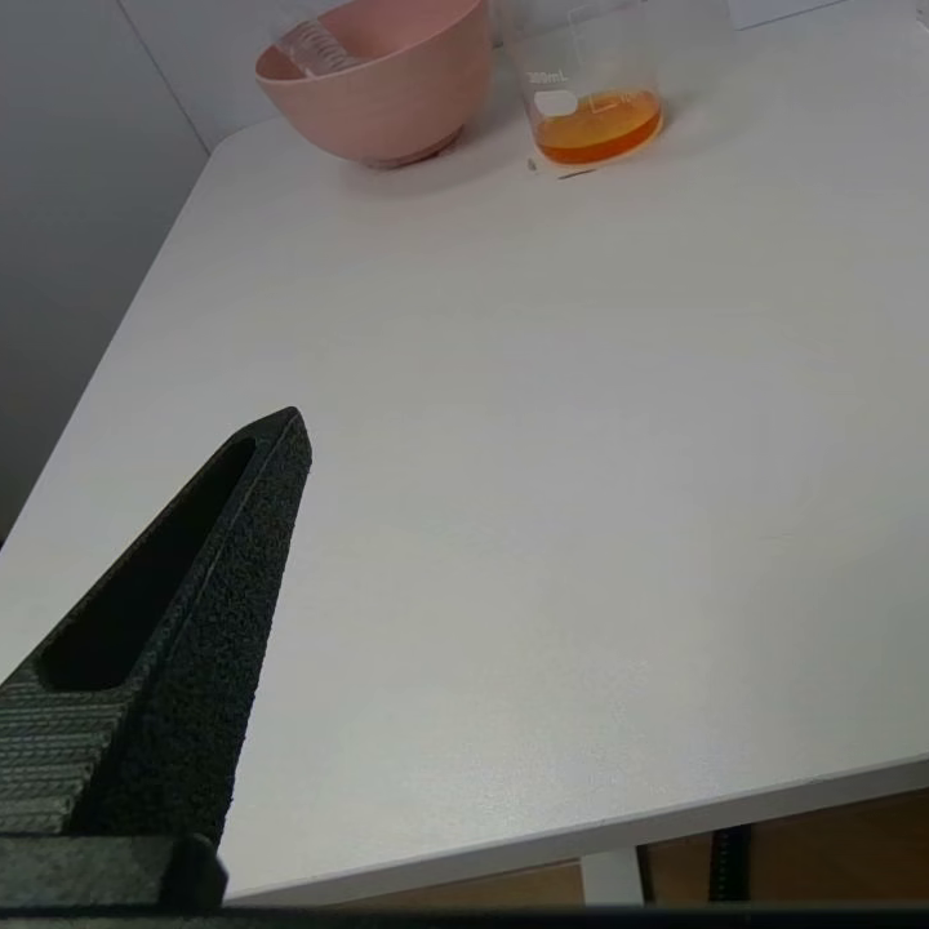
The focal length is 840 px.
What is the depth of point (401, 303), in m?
0.41
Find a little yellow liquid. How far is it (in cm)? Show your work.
Position in the image: (582, 137)
Opposite edges: (537, 145), (659, 108)
Size in the image = √((659 − 537)² + (145 − 108)²) = 127 px
Physical size ≈ 7.0 cm
Depth = focal length × physical size ÷ size in the image = 840 × 7.0 ÷ 127 = 46.3 cm
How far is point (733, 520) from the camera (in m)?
0.27
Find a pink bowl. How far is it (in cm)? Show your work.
Position in the image: (382, 111)
Opposite edges: (258, 83), (488, 83)
Size in the image = 488 − 258 = 230 px
Physical size ≈ 13.1 cm
Depth = focal length × physical size ÷ size in the image = 840 × 13.1 ÷ 230 = 47.8 cm
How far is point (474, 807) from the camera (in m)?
0.22
